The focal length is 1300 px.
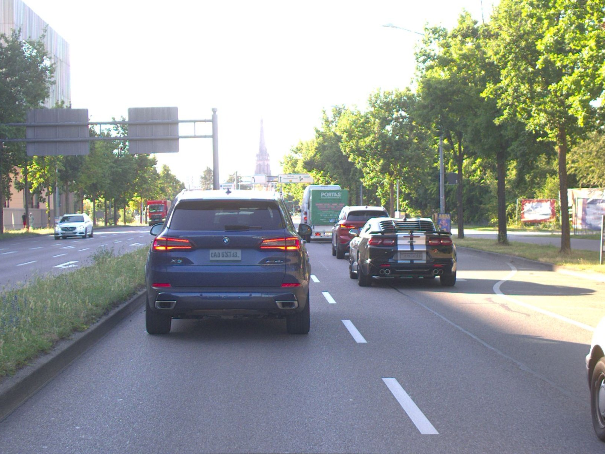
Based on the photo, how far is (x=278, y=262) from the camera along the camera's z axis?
47.0 ft

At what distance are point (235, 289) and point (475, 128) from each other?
112 ft

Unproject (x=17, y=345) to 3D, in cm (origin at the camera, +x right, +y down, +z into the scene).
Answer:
(-263, 109, 1191)

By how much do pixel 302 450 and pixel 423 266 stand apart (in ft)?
51.6

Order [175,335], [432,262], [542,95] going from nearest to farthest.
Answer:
[175,335]
[432,262]
[542,95]

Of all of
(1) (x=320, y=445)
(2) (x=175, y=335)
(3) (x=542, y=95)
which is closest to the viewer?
(1) (x=320, y=445)

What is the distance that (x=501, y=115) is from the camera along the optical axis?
150 ft

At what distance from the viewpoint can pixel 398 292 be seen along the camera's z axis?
23.7 m

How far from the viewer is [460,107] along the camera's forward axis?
47326 millimetres

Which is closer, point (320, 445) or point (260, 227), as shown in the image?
point (320, 445)

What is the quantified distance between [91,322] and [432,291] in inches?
414

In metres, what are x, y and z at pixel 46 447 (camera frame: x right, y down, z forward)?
(-1.65, 1.42, 8.34)

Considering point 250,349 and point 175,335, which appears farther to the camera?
point 175,335

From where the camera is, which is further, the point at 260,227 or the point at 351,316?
the point at 351,316

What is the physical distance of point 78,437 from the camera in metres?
8.75

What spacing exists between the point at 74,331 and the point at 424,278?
12049 mm

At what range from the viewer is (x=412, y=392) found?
1100 cm

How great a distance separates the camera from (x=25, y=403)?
9.88 m

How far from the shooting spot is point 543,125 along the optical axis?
120ft

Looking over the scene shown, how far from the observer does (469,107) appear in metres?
47.3

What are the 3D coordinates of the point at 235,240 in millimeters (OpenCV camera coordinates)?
(-743, 151, 14248)

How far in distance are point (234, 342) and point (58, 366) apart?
11.9 feet

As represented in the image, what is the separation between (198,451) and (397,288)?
16829 mm
